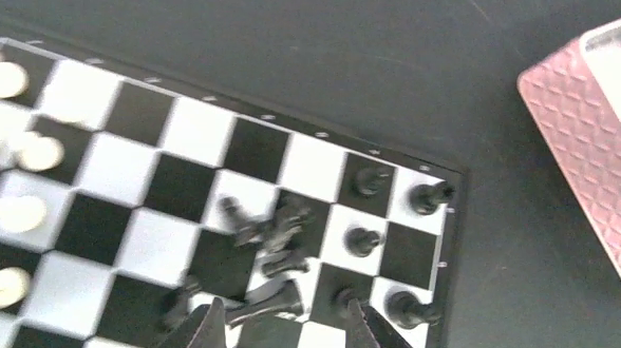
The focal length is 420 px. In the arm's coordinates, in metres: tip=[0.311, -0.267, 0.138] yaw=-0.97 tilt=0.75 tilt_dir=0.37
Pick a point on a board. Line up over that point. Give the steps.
Board: pixel (167, 145)
Going straight down, the gripper lands at: (242, 313)
Gap right in the picture: about -0.041 m
Gap up in the picture: about 0.083 m
Picture right, in the arm's axes = (cos(yaw), sin(yaw)) = (cos(-0.97), sin(-0.97)) = (0.565, -0.825)
Picture up, in the arm's axes = (-sin(yaw), cos(yaw)) = (0.825, 0.565)
Move = gap right * picture right + gap up * picture up = -0.041 * (0.565, -0.825) + 0.083 * (0.825, 0.565) = (0.045, 0.081) m
Goal = tip + move = (0.311, -0.267) + (0.045, 0.081) = (0.356, -0.186) m
Length of the move = sqrt(0.045^2 + 0.081^2) = 0.093 m
Lined up before the move (within 0.02 m)? 0.093 >= 0.02, so no
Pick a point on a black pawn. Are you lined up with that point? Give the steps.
Black pawn: pixel (427, 197)
Going straight down, the gripper lands at: (242, 313)
Gap right in the picture: about 0.097 m
Gap up in the picture: about 0.061 m
Picture right, in the arm's axes = (cos(yaw), sin(yaw)) = (cos(-0.97), sin(-0.97)) = (0.565, -0.825)
Picture up, in the arm's axes = (-sin(yaw), cos(yaw)) = (0.825, 0.565)
Move = gap right * picture right + gap up * picture up = 0.097 * (0.565, -0.825) + 0.061 * (0.825, 0.565) = (0.105, -0.046) m
Goal = tip + move = (0.311, -0.267) + (0.105, -0.046) = (0.416, -0.313) m
Length of the move = sqrt(0.105^2 + (-0.046)^2) = 0.115 m
Lined up (within 0.02 m)? 0.115 >= 0.02, so no
